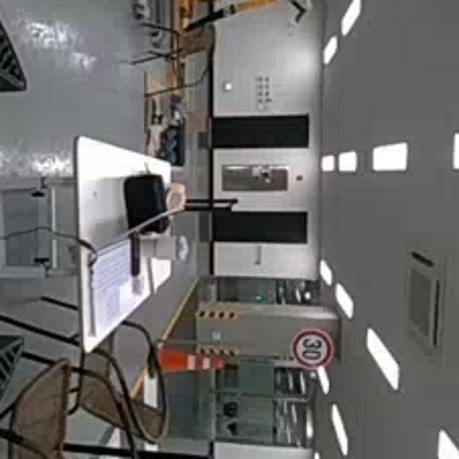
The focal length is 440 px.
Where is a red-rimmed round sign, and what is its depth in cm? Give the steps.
Pixel: (311, 342)
Endpoints: (293, 349), (334, 349)
Apparent span = 334 − 293 = 41 px
True span ≈ 44.0 cm
Depth = focal length × true span ÷ apparent span = 440 × 44.0 ÷ 41 = 472.2 cm
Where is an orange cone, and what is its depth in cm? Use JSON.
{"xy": [177, 362], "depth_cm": 475.6}
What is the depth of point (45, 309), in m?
2.46
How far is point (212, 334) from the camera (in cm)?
801.8
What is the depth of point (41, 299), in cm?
236.9
